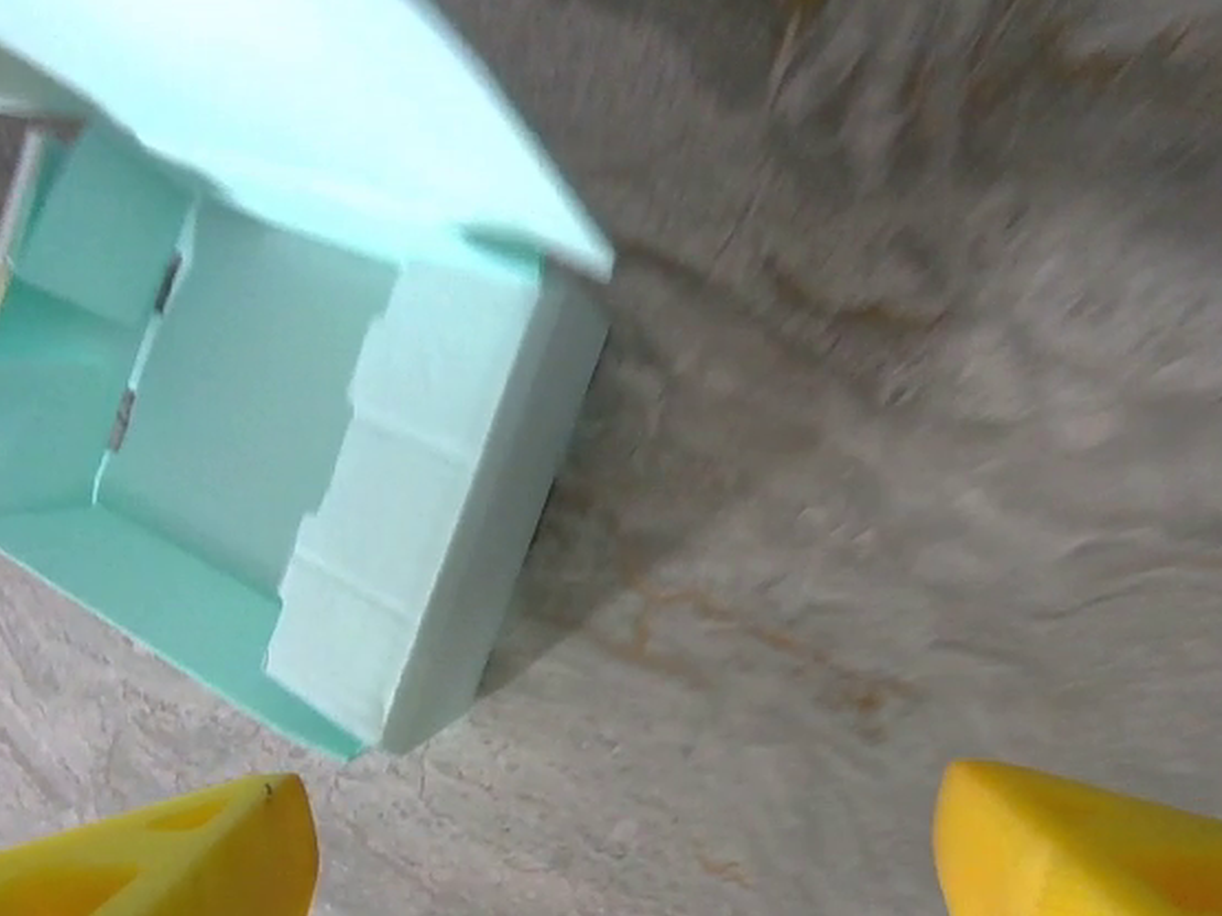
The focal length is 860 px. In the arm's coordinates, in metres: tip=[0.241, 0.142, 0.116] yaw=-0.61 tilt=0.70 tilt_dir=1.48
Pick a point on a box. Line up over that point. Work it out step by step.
Box: at (459, 463)
Going straight down, the gripper lands at: (801, 715)
Error right in the image ≈ -0.054 m
Error up in the image ≈ 0.051 m
Image right, in the arm's axes = (cos(yaw), sin(yaw)) = (cos(-0.61), sin(-0.61)) = (0.820, -0.573)
Image up, in the arm's axes = (-sin(yaw), cos(yaw)) = (0.573, 0.820)
Move = error right * image right + error up * image up = -0.054 * (0.820, -0.573) + 0.051 * (0.573, 0.820) = (-0.015, 0.073) m
Target = tip + move = (0.241, 0.142) + (-0.015, 0.073) = (0.226, 0.215) m
Length of the move = sqrt((-0.015)^2 + 0.073^2) = 0.075 m
Lined up to begin with (within 0.02 m)? 0.075 >= 0.02, so no
